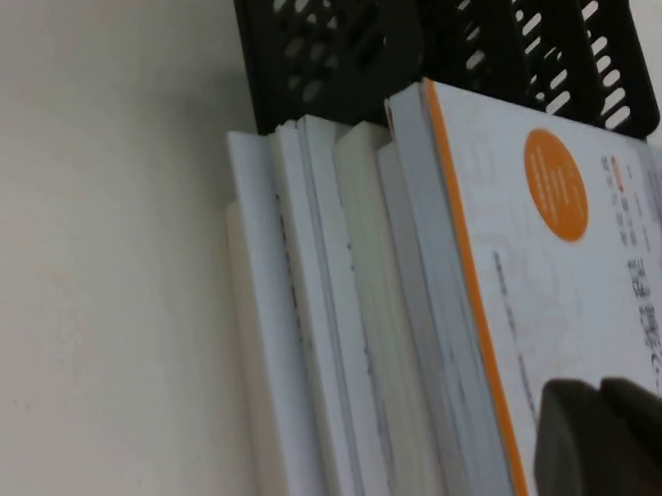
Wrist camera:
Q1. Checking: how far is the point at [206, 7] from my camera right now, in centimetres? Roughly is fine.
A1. about 36 centimetres

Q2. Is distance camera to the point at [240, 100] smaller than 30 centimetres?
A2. nope

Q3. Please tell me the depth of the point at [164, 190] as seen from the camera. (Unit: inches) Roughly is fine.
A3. about 12 inches

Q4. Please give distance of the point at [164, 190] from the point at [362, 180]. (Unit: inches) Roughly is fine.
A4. about 4 inches

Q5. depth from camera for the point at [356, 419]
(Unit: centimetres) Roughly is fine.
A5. about 27 centimetres

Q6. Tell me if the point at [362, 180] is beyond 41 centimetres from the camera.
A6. nope

